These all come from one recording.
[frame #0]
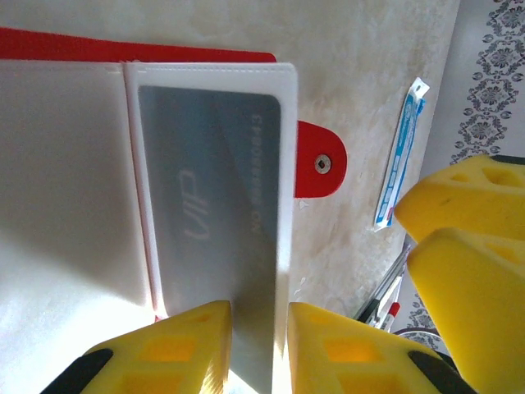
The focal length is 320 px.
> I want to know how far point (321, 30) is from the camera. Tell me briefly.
Point (321, 30) sits about 19.0 cm away.
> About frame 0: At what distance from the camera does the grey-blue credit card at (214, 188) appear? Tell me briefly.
Looks like 9.1 cm.
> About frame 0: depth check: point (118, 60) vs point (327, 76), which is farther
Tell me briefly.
Point (327, 76) is deeper.
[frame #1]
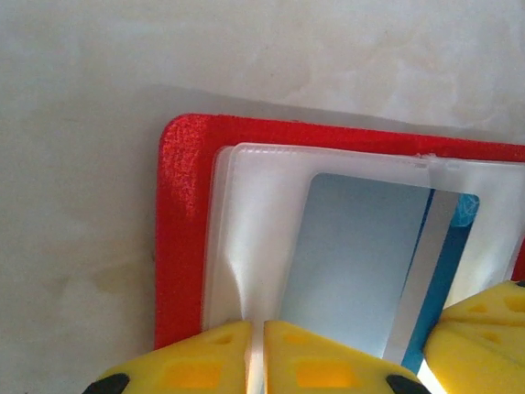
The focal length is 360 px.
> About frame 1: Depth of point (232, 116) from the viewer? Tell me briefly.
About 7.2 cm.
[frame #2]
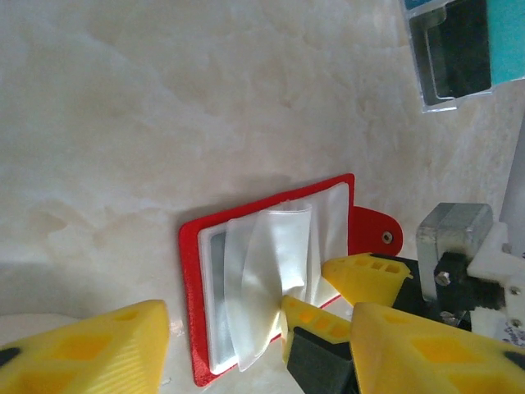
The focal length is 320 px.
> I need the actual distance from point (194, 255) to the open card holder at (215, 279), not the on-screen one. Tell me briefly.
1.9 cm or so.
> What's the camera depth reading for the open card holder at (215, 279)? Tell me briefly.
Estimated at 18.0 cm.
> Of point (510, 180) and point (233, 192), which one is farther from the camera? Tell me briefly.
Point (510, 180) is farther.
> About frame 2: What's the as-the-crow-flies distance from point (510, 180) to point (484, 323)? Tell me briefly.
~62.7 cm
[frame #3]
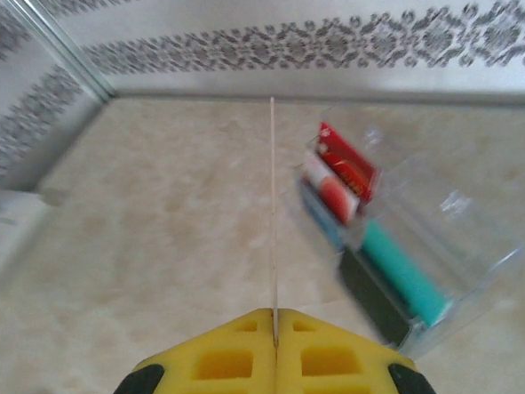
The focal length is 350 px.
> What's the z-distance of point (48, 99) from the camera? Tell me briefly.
71.9 cm, roughly.
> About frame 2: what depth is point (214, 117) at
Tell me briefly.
17.2 cm.
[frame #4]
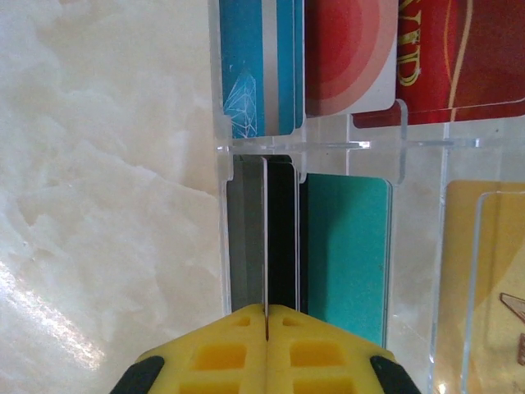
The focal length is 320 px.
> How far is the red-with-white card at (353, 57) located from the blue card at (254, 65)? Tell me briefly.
I get 4.2 cm.
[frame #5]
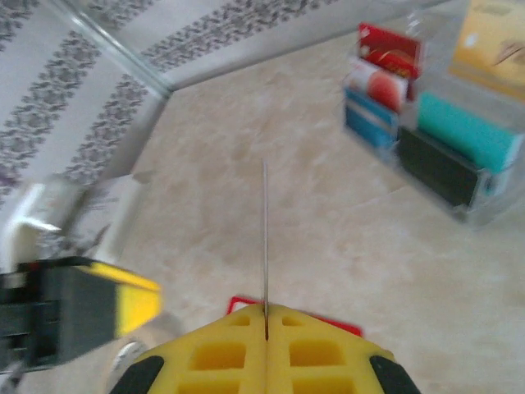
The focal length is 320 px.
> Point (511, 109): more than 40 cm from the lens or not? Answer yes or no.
no
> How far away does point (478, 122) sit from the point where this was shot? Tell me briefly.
Point (478, 122) sits about 22.3 cm away.
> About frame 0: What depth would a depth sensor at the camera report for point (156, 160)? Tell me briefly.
Point (156, 160) sits about 10.6 cm away.
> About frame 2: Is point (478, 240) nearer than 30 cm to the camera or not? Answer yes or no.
yes
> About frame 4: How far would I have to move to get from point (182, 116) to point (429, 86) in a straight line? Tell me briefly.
Around 10.7 cm.
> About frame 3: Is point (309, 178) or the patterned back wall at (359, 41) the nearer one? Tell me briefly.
Point (309, 178) is closer to the camera.
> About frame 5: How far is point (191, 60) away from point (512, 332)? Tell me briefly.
It's about 72.9 cm.
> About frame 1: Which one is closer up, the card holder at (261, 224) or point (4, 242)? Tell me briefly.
Point (4, 242) is closer.
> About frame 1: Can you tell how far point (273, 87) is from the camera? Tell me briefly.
Point (273, 87) sits about 8.0 cm away.
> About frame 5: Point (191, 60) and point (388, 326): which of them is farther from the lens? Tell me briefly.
Point (191, 60) is further.
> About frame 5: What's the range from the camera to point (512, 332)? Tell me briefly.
Its depth is about 21.8 cm.
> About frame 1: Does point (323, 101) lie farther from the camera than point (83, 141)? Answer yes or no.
yes
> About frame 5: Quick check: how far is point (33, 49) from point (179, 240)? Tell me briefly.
Straight line: 51.5 cm.
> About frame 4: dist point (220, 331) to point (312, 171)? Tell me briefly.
Looks like 6.7 cm.
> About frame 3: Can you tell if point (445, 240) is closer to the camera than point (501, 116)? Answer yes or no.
yes
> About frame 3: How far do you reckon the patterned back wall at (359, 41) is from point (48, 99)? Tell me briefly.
The distance is about 63.2 cm.
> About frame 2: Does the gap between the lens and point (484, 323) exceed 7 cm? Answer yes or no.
yes
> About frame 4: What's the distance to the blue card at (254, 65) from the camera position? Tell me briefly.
Roughly 12.9 cm.
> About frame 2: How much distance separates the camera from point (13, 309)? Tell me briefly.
It's 12.6 cm away.
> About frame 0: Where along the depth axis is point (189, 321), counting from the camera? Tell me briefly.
7.6 cm, roughly.
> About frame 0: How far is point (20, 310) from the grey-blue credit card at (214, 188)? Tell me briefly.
About 6.7 cm.
